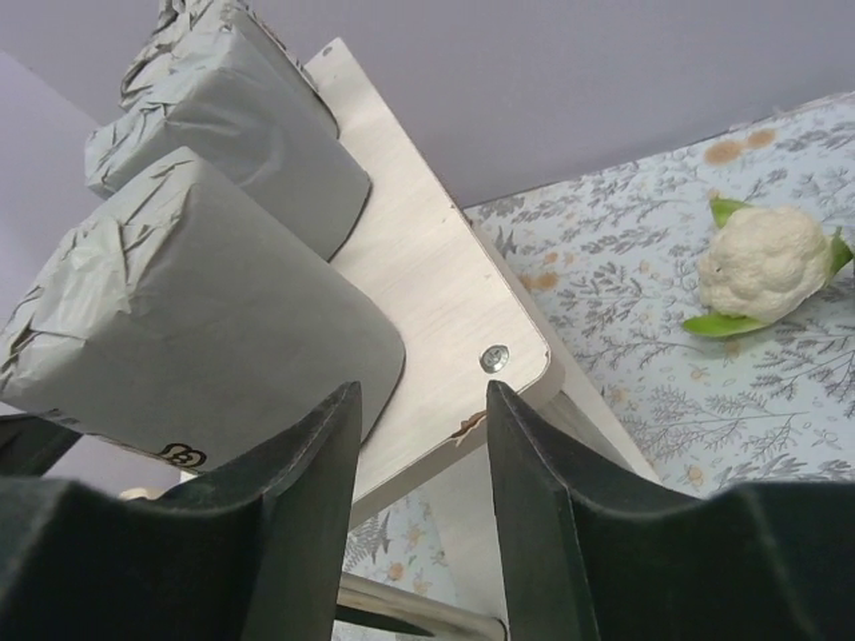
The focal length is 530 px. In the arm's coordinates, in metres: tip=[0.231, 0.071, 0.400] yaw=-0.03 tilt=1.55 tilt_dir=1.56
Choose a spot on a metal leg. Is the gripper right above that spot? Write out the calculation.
Metal leg: at (366, 600)
Where the gripper would land: (707, 613)
Gap right in the image ≈ -0.139 m
Gap up in the image ≈ -0.015 m (as if seen from straight overhead; perspective puts the point's pixel above the landing spot)
Image right, in the arm's axes = (cos(yaw), sin(yaw)) = (cos(-0.03), sin(-0.03)) = (1.000, -0.030)
Image up, in the arm's axes = (-sin(yaw), cos(yaw)) = (0.030, 1.000)
Move = gap right · image right + gap up · image up = -0.139 · (1.000, -0.030) + (-0.015) · (0.030, 1.000) = (-0.139, -0.011) m
Target = tip + move = (0.231, 0.071) + (-0.139, -0.011) = (0.092, 0.060) m
Length of the move = √((-0.139)² + (-0.011)²) = 0.139 m
Lined up (within 0.02 m)? 0.139 ≥ 0.02, so no
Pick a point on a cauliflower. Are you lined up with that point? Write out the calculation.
Cauliflower: at (770, 259)
Where the gripper would land: (707, 613)
Gap right in the image ≈ 0.140 m
Gap up in the image ≈ 0.242 m
Image right, in the arm's axes = (cos(yaw), sin(yaw)) = (cos(-0.03), sin(-0.03)) = (1.000, -0.030)
Image up, in the arm's axes = (-sin(yaw), cos(yaw)) = (0.030, 1.000)
Move = gap right · image right + gap up · image up = 0.140 · (1.000, -0.030) + 0.242 · (0.030, 1.000) = (0.147, 0.238) m
Target = tip + move = (0.231, 0.071) + (0.147, 0.238) = (0.378, 0.309) m
Length of the move = √(0.147² + 0.238²) = 0.280 m
Lined up (within 0.02 m)? 0.280 ≥ 0.02, so no
